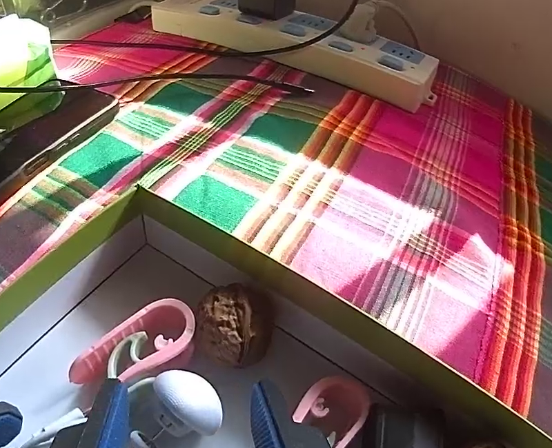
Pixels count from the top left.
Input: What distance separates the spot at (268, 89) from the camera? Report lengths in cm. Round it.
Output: The spot at (268, 89) sits about 30 cm away.
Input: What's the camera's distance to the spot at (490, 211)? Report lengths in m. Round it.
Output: The depth is 0.24 m.
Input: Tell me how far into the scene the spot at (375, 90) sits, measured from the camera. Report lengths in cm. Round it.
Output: Estimated at 31 cm.
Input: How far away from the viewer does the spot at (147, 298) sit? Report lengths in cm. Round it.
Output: Close to 16 cm.
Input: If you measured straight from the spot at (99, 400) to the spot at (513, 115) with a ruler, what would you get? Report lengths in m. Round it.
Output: About 0.40 m, straight-line.
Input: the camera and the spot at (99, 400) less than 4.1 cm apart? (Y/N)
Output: N
